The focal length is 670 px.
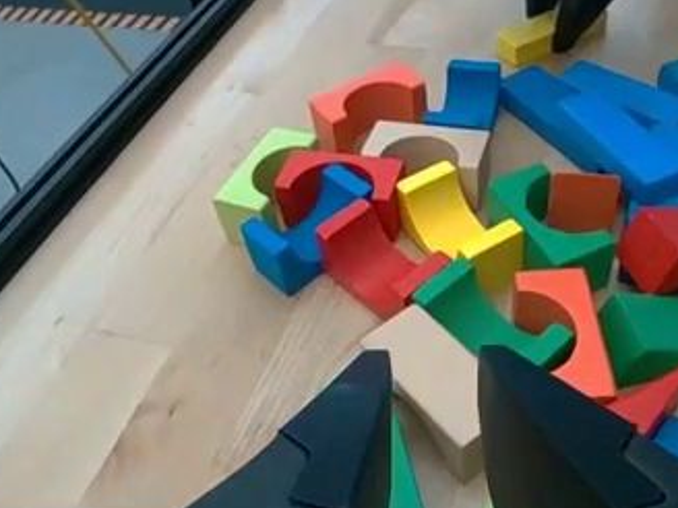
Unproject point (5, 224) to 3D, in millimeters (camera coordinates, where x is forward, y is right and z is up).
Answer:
(367, -178, 16)

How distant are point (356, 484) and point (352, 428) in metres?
0.01

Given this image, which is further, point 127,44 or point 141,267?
point 127,44

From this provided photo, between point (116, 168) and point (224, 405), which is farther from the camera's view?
point (116, 168)

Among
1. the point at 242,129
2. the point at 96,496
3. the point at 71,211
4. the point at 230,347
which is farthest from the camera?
the point at 242,129

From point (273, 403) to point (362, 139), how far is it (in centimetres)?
17.2

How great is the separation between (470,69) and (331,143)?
8.9 cm

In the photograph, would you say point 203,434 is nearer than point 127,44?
Yes

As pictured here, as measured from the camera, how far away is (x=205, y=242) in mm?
358

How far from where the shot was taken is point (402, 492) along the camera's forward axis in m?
0.22

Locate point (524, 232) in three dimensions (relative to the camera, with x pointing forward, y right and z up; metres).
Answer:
(0.288, 0.081, 0.009)

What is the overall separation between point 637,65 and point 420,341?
0.26 meters

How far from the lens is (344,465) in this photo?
68 mm

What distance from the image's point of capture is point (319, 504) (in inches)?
2.37

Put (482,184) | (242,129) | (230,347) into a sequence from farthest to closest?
(242,129), (482,184), (230,347)

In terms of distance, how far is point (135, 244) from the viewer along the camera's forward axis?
0.37 m

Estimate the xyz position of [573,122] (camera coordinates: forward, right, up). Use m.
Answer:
(0.339, 0.120, 0.067)

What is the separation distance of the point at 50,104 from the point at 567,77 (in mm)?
2106

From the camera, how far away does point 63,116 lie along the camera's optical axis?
2112 millimetres

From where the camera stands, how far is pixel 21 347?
0.33 m

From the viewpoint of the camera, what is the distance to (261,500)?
61 mm

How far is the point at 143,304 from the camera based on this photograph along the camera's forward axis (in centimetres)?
33.5

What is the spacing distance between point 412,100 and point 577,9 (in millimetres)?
116
